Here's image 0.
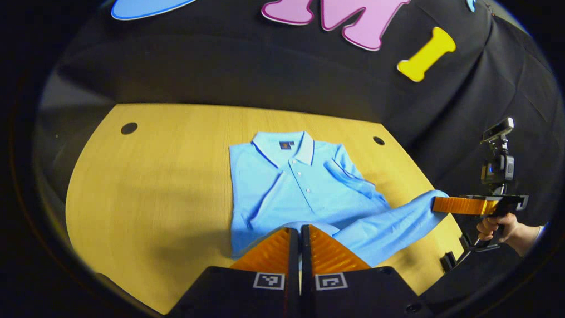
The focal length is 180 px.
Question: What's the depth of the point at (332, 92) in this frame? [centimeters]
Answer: ~52.2 centimeters

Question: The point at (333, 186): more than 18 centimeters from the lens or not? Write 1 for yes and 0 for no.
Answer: 1

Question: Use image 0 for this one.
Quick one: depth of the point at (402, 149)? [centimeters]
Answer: ~65.4 centimeters

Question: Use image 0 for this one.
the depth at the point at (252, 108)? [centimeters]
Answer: ~57.0 centimeters

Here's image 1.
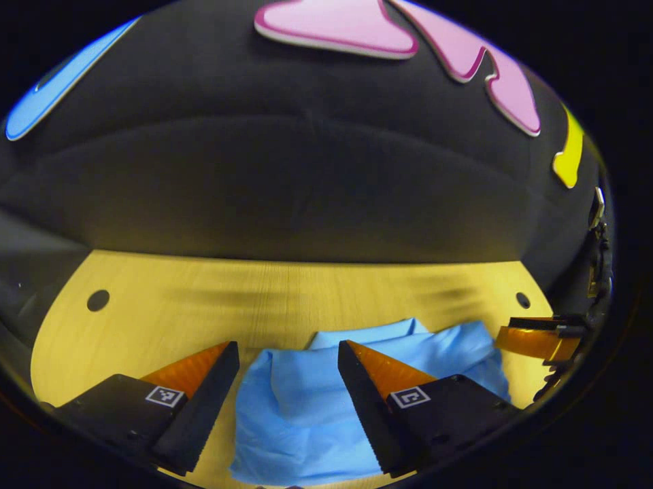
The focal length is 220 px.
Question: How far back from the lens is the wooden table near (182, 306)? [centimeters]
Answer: ~25.0 centimeters

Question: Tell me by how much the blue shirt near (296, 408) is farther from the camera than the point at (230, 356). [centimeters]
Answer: ~4.6 centimeters

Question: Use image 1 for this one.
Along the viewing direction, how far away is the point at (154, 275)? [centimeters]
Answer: ~28.1 centimeters

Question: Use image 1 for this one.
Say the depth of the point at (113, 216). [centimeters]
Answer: ~18.5 centimeters

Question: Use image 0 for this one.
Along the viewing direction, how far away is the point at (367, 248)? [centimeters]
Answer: ~16.1 centimeters

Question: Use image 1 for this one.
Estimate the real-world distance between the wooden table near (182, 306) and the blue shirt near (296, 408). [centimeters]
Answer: ~21.9 centimeters

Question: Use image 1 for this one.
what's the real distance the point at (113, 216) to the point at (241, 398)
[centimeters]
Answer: ~30.6 centimeters

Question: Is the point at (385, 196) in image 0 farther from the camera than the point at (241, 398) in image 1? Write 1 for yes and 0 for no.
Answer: 1

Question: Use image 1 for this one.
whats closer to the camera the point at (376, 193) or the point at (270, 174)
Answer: The point at (270, 174)

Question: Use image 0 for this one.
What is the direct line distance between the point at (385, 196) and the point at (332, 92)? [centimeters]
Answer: ~39.5 centimeters

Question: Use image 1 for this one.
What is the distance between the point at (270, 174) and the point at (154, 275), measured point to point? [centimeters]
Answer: ~28.5 centimeters

